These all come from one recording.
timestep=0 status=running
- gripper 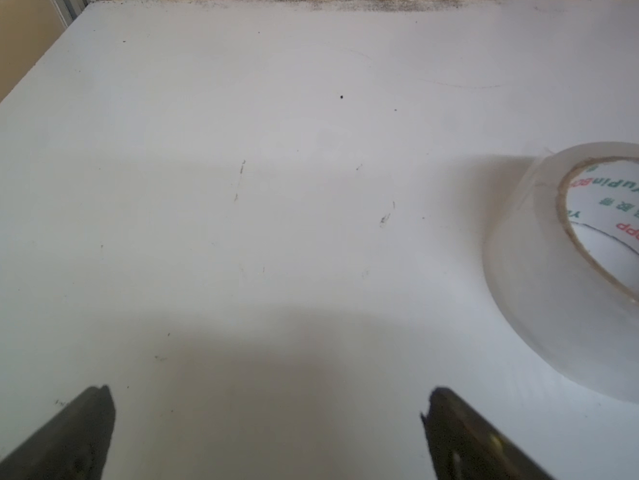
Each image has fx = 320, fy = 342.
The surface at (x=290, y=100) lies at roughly 25.4 centimeters from the camera.
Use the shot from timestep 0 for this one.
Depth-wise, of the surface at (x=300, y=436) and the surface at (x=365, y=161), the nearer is the surface at (x=300, y=436).
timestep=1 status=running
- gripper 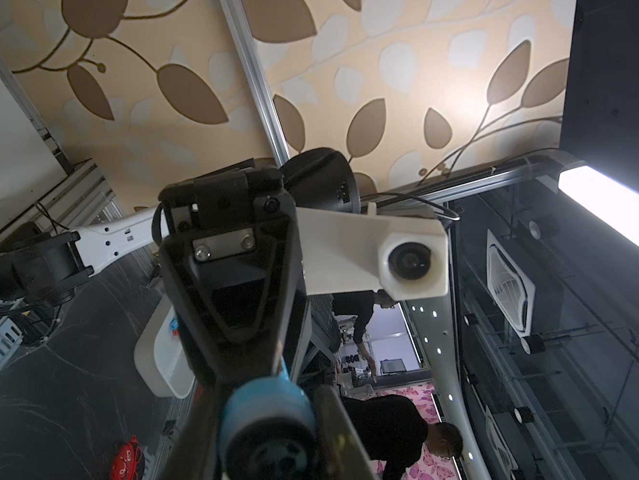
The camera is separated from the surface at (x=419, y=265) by 19.1 centimeters.
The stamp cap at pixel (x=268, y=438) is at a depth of 6.7 centimeters.
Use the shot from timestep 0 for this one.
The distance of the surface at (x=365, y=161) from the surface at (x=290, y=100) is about 8.3 centimeters.
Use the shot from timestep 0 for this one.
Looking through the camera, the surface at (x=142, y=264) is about 17.2 centimeters away.
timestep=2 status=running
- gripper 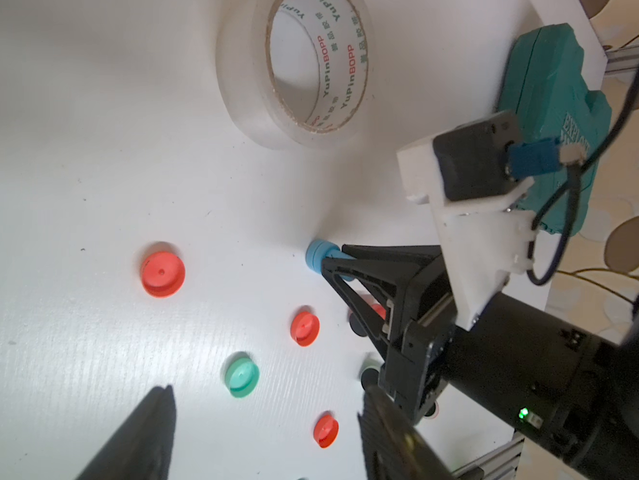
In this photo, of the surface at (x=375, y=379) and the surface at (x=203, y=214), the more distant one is the surface at (x=375, y=379).
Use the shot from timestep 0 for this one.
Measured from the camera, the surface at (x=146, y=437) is 13.2 centimeters away.
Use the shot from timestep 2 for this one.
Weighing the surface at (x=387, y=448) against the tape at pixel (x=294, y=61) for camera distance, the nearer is the surface at (x=387, y=448).
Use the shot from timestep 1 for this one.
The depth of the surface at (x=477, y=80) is 61.0 centimeters.
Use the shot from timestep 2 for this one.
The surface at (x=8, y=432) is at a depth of 15.3 centimeters.
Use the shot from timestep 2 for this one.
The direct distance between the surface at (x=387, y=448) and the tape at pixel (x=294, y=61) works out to 22.3 centimeters.
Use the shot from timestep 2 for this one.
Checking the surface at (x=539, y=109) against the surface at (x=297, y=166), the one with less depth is the surface at (x=297, y=166).
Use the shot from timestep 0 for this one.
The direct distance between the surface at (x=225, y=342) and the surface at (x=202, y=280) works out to 3.4 centimeters.
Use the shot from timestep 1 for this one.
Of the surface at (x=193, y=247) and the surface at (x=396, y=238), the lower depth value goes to the surface at (x=193, y=247).
